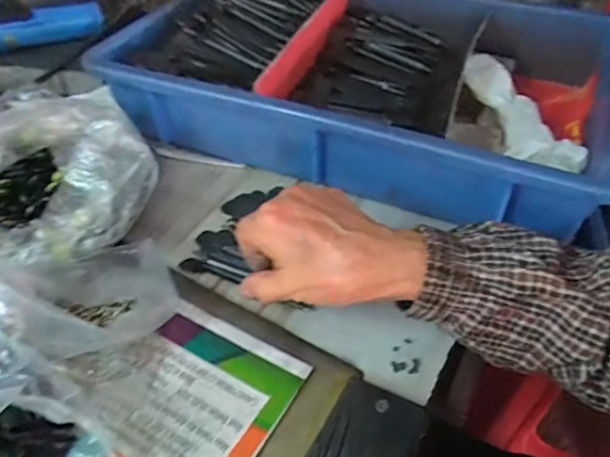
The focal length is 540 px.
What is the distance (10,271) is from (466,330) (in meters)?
0.280

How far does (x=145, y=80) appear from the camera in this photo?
0.457 meters

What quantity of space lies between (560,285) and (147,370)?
248mm

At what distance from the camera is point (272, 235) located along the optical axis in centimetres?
31.9

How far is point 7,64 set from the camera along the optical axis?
577 mm

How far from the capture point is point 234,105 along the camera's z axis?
0.437m

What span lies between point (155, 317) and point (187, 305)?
0.031 meters

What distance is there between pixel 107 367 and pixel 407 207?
0.836 feet

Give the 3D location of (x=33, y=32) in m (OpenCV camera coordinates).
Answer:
(-0.293, -0.211, 0.594)

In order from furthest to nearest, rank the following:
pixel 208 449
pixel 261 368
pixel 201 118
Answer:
pixel 201 118
pixel 261 368
pixel 208 449

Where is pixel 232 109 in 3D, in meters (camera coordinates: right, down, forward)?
(-0.059, -0.096, 0.442)

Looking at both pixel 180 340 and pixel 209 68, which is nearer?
pixel 180 340

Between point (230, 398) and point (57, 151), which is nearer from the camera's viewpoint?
point (230, 398)

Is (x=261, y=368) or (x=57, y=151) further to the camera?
(x=57, y=151)

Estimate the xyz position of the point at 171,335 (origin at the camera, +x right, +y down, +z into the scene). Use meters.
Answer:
(-0.088, 0.071, 0.354)

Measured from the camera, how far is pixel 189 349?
0.346 m

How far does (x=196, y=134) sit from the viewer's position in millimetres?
490

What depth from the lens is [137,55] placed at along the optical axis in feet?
1.662

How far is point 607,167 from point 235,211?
0.289 m

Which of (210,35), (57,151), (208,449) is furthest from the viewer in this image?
(210,35)

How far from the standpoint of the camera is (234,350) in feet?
1.131

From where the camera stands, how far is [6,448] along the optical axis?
0.292 m

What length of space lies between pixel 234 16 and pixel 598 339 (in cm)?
44.8
